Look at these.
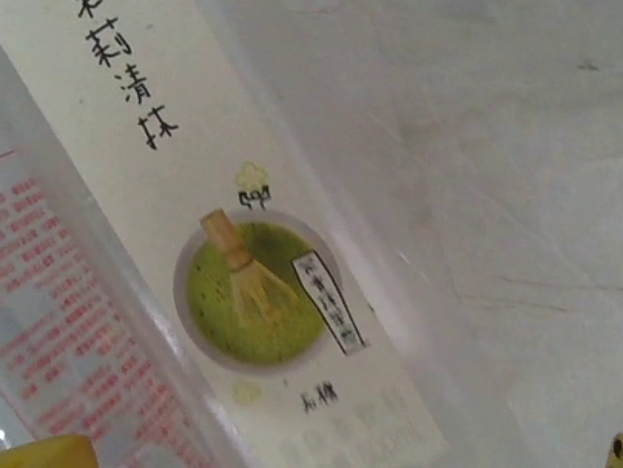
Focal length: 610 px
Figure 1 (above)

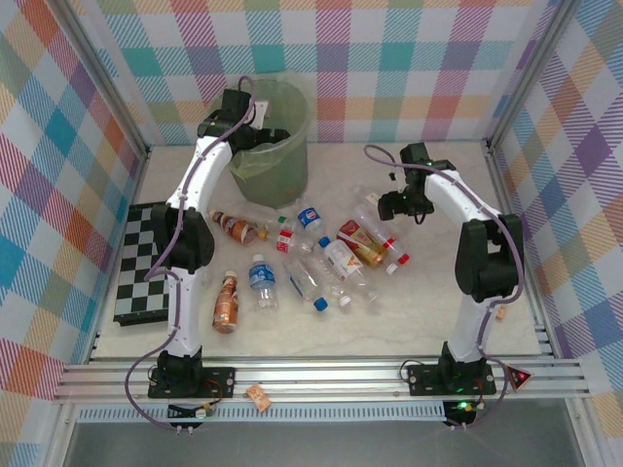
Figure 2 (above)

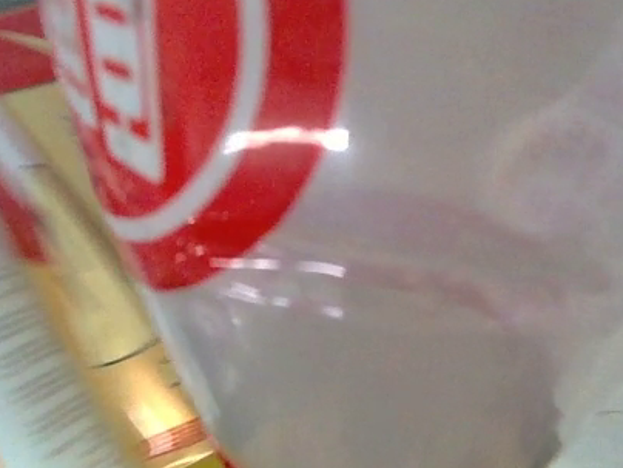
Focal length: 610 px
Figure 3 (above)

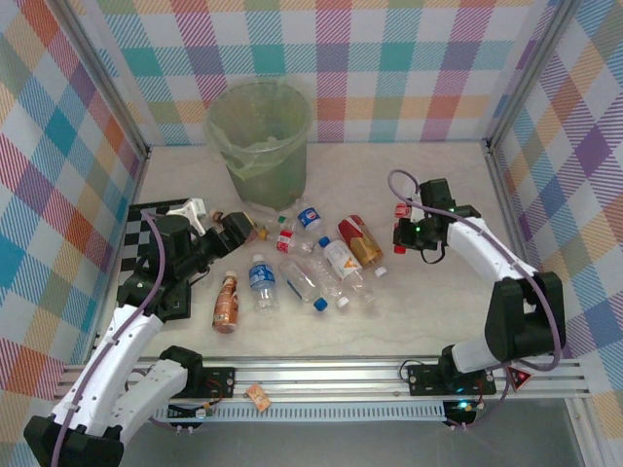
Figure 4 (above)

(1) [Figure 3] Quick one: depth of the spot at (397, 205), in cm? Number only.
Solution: 14.4
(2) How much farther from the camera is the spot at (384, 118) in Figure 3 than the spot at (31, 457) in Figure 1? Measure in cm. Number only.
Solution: 6.1
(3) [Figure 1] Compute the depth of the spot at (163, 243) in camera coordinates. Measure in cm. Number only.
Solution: 10.6
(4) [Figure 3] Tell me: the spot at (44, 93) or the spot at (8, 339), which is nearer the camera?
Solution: spot at (44, 93)
